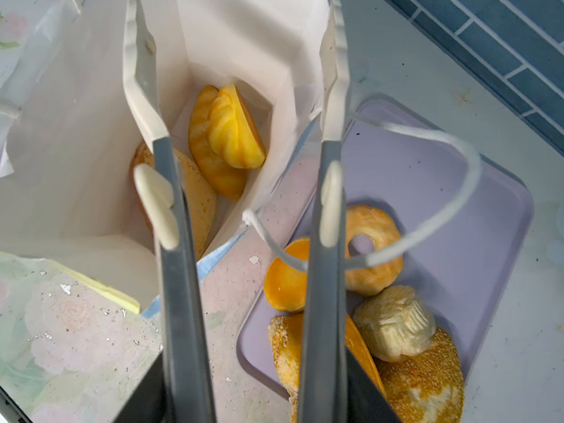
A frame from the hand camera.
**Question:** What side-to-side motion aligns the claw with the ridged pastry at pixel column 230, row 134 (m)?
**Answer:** Left 0.015 metres

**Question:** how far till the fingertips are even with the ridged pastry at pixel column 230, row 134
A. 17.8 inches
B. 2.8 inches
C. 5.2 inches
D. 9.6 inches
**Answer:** D.

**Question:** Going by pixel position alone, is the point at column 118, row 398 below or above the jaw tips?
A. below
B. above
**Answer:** A.

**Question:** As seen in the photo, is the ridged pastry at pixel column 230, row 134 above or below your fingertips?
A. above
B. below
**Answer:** A.

